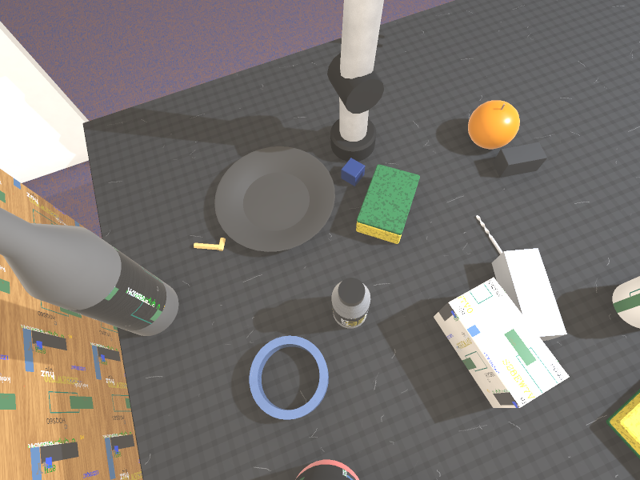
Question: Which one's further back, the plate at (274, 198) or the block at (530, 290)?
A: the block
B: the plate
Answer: B

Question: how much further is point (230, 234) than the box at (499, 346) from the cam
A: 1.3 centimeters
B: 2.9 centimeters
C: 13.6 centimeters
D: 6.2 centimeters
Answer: C

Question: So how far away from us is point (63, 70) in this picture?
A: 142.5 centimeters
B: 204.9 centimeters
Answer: B

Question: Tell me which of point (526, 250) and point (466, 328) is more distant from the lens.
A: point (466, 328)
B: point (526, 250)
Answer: B

